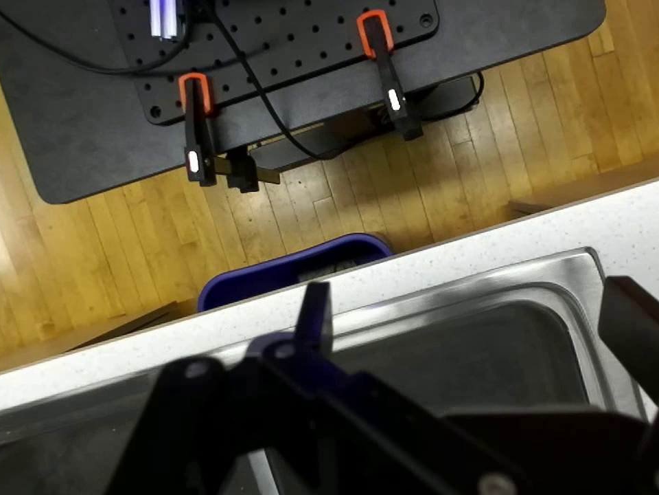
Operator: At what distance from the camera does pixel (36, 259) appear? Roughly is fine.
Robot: Approximately 1.7 metres
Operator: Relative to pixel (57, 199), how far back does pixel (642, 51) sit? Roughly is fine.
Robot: Approximately 0.7 metres
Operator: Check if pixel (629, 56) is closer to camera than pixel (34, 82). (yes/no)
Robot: No
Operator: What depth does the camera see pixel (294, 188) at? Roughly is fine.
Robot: Approximately 1.5 metres
